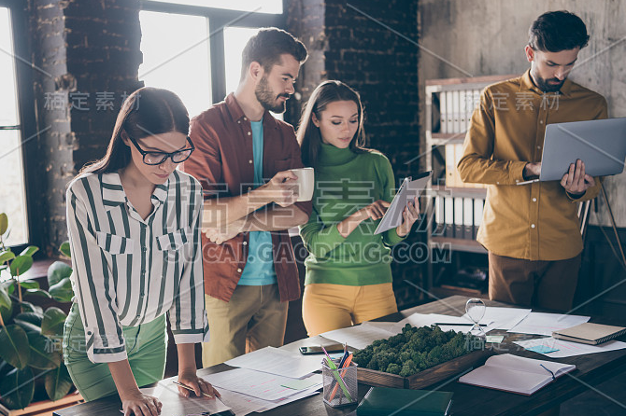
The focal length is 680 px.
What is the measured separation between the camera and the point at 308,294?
241cm

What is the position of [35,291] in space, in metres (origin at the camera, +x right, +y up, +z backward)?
(-1.18, -0.35, -2.86)

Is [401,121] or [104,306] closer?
[104,306]

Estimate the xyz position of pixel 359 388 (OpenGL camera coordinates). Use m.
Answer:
(0.12, -0.45, -1.69)

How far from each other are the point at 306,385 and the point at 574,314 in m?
1.15

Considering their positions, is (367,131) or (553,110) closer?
(553,110)

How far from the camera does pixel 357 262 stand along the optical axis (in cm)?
239

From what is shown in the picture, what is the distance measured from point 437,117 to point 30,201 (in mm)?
2609

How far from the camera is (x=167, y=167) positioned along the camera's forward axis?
1603mm

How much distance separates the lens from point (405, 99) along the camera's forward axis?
16.2 feet

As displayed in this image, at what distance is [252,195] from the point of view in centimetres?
221

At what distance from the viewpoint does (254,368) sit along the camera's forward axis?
5.97 feet

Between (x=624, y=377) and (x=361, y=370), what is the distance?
2672 millimetres

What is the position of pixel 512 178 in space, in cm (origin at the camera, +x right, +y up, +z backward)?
(77, 11, -263)

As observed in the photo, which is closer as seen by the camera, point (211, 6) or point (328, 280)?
point (328, 280)

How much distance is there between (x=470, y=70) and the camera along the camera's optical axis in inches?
188

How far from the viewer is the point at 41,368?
2.76m

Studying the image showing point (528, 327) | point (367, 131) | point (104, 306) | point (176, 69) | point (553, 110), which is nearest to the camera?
point (104, 306)

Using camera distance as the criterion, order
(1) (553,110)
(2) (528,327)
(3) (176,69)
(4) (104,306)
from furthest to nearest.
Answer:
(3) (176,69), (1) (553,110), (2) (528,327), (4) (104,306)

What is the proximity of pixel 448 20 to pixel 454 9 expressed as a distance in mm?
81

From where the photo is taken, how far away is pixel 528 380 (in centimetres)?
169

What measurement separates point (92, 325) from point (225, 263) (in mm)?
716

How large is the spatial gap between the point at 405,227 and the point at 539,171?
577mm
